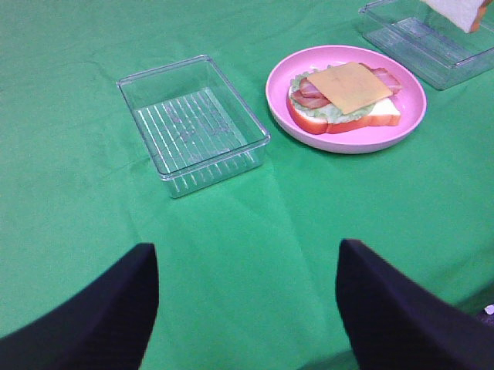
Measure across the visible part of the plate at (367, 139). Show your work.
Actual size ≈ 20.6 cm
Edges: (267, 80), (421, 118)
Apparent size = √((421 - 267)² + (118 - 80)²) = 159 px
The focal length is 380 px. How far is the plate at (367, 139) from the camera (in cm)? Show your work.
Distance = focal length × actual size / apparent size = 380 × 20.6 / 159 = 49.2 cm
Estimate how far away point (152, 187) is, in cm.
45.0
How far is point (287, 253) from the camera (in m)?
0.39
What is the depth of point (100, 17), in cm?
71.2
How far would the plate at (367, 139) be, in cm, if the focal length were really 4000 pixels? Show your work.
Distance = focal length × actual size / apparent size = 4000 × 20.6 / 159 = 518.2 cm
